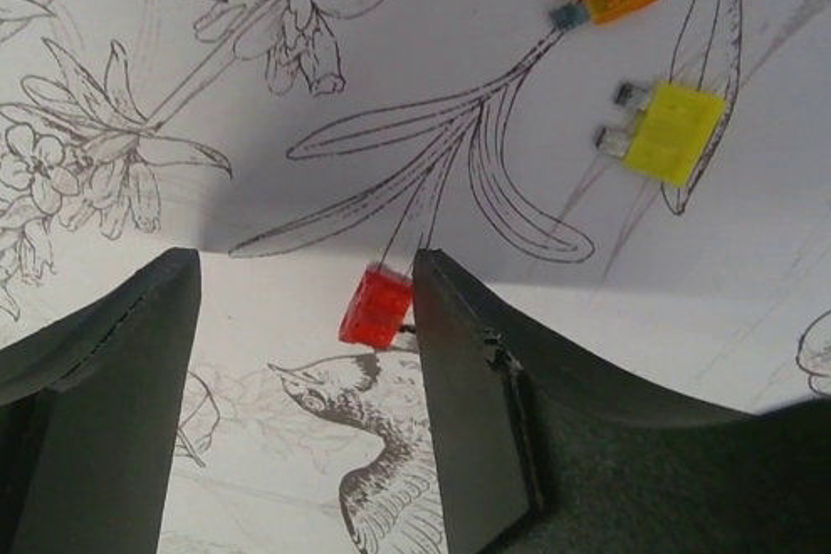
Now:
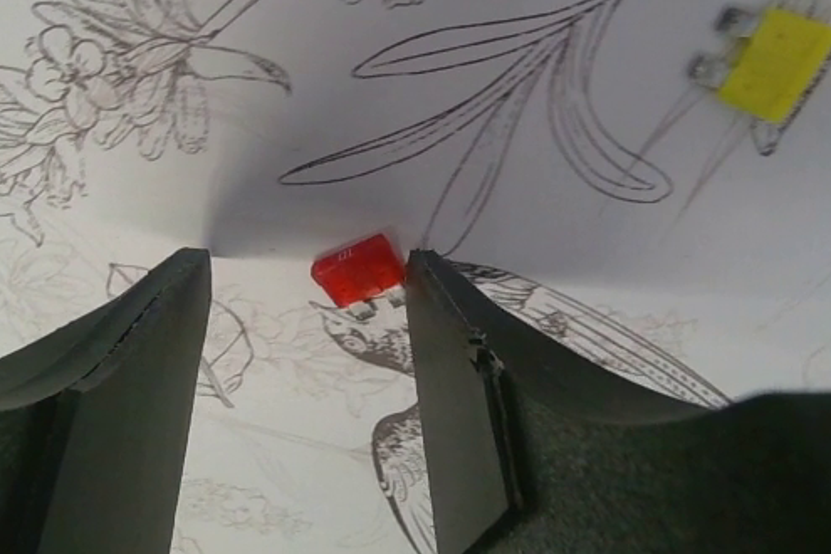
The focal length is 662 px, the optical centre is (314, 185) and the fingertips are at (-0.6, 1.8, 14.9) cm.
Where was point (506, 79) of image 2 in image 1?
[427, 155]
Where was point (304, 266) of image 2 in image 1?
[259, 331]
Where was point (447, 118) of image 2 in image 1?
[377, 192]
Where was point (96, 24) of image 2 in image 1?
[54, 121]
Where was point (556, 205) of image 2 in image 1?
[487, 268]
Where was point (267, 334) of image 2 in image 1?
[231, 396]
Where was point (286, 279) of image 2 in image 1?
[244, 344]
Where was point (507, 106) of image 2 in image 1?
[431, 179]
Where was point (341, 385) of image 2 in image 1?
[305, 442]
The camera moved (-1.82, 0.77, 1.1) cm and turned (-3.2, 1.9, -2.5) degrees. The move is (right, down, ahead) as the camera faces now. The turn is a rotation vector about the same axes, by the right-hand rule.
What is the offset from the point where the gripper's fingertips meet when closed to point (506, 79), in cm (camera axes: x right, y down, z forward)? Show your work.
Match in image 1: (427, 155)
Lens distortion: small
Without the rotation = (427, 155) rotated by (3.2, -1.9, 2.5) degrees = (407, 123)
Parallax in x = 407 − 506 = -99 px
Pixels from centre = 407 − 314 = 93 px
Depth = (focal length × move right − pixels from centre × move ahead) ÷ parallax = (662 × (-1.82) − 93 × 1.1) ÷ (-99) = (-1204.84 − 102.3) ÷ (-99) = -1307.14 ÷ (-99) = 13.2 cm
Right of the camera = (x − centre x) × depth ÷ focal length = (506 − 314) × 13.2 ÷ 662 = 3.8 cm
Down from the camera = (y − centre y) × depth ÷ focal length = (79 − 185) × 13.2 ÷ 662 = -2.1 cm
Offset = (right, down, depth) − fingertips = (3.8, -2.1, 13.2) − (-0.6, 1.8, 14.9) = (4.4, -3.9, -1.7) cm
Between the fingers? no
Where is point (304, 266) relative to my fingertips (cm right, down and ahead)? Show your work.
Match in image 1: (259, 331)
Lens distortion: small
Without the rotation = (259, 331) rotated by (3.2, -1.9, 2.5) degrees = (232, 290)
Parallax in x = 232 − 304 = -72 px
Pixels from centre = 232 − 314 = -82 px
Depth = (focal length × move right − pixels from centre × move ahead) ÷ parallax = (662 × (-1.82) − (-82) × 1.1) ÷ (-72) = (-1204.84 − (-90.2)) ÷ (-72) = -1114.64 ÷ (-72) = 15.5 cm
Right of the camera = (x − centre x) × depth ÷ focal length = (304 − 314) × 15.5 ÷ 662 = -0.2 cm
Down from the camera = (y − centre y) × depth ÷ focal length = (266 − 185) × 15.5 ÷ 662 = 1.9 cm
Offset = (right, down, depth) − fingertips = (-0.2, 1.9, 15.5) − (-0.6, 1.8, 14.9) = (0.4, 0.1, 0.6) cm
Between the fingers? yes
